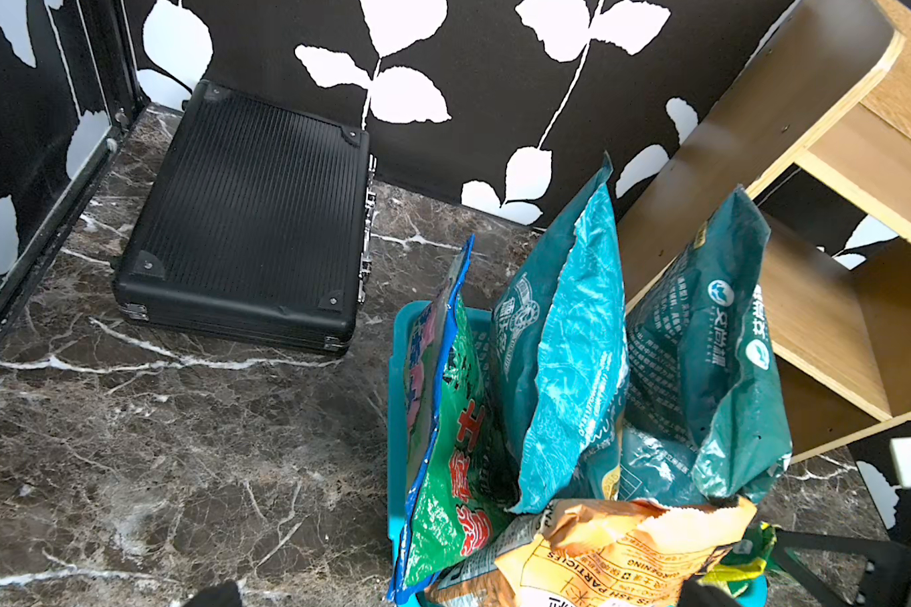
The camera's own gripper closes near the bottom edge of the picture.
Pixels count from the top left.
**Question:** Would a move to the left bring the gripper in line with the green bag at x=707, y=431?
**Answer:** no

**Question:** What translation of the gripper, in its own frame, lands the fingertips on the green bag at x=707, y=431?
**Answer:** 14.0 centimetres to the right; 6.6 centimetres down; 14.7 centimetres forward

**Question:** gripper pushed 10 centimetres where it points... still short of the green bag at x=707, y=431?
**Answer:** yes

